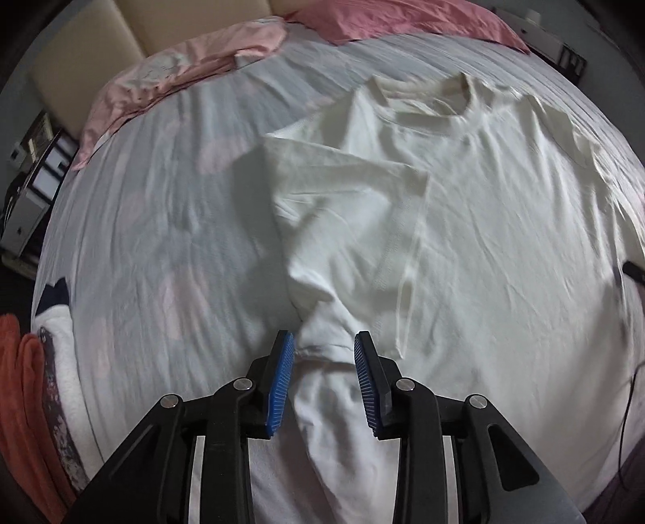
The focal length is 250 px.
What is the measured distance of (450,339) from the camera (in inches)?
6.22

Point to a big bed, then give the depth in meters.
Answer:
(169, 241), 0.229 meters

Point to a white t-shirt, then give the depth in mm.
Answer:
[483, 241], 179 mm

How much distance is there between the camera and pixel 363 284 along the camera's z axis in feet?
0.589

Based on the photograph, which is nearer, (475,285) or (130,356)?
(475,285)

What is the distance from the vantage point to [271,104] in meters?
0.291

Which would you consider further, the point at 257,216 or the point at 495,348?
the point at 257,216

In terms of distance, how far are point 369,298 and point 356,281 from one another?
16 mm

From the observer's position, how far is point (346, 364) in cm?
15.7

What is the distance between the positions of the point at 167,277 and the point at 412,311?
0.227m

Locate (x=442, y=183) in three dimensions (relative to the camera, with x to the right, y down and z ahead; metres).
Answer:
(0.113, -0.085, 0.204)

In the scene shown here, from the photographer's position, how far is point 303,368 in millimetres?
159

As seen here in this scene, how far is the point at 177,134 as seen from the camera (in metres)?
0.309

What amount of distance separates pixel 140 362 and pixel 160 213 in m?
0.172

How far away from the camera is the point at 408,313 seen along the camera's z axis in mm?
170

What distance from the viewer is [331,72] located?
31.0cm

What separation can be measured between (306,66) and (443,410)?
0.501 metres

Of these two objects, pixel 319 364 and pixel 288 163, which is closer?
pixel 319 364

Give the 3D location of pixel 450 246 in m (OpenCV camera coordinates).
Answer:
(0.105, -0.022, 0.183)
